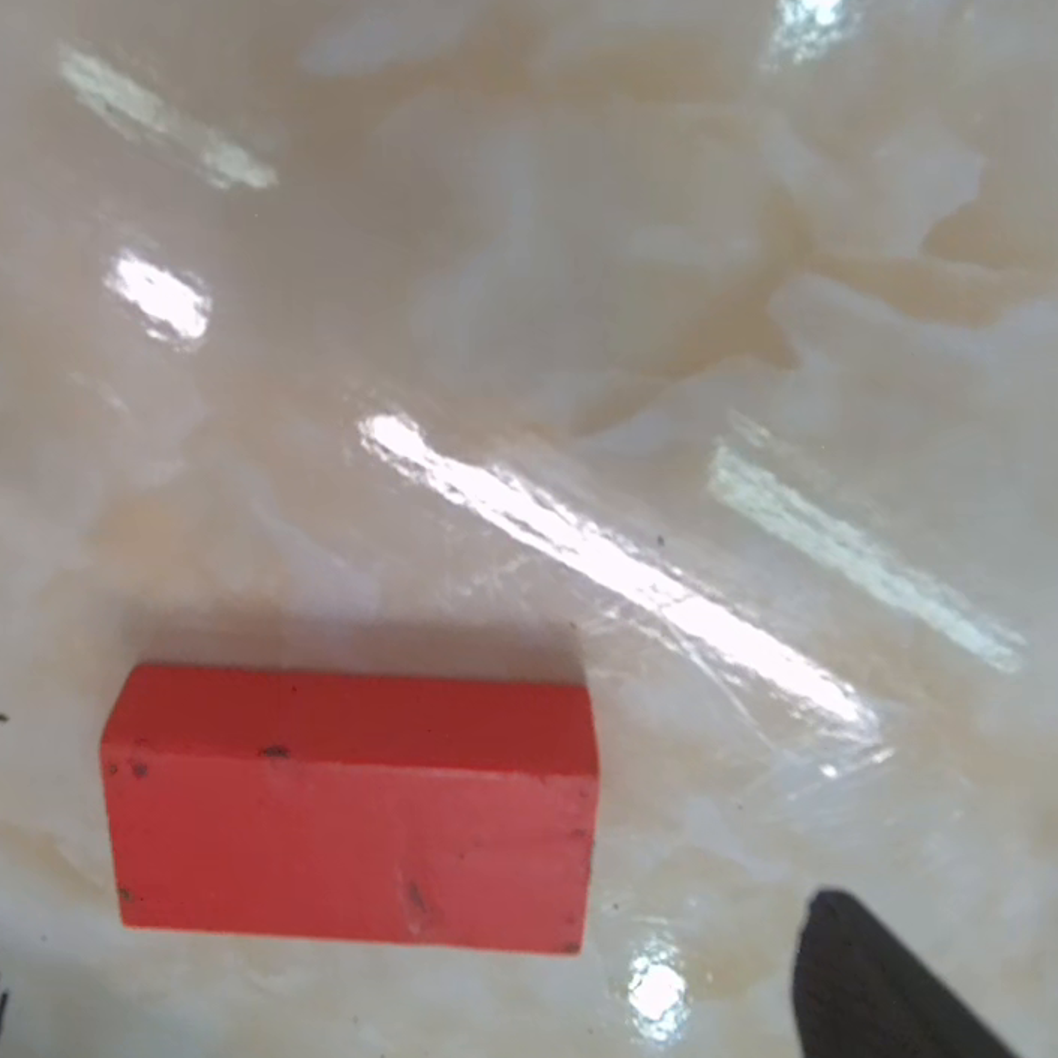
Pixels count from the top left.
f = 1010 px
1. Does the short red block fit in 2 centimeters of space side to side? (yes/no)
no
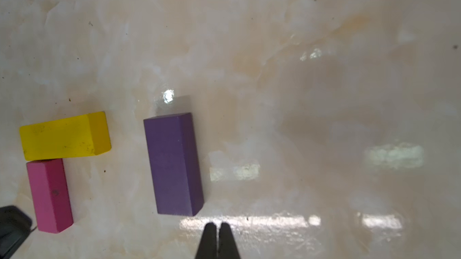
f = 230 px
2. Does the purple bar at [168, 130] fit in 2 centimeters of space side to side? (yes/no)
no
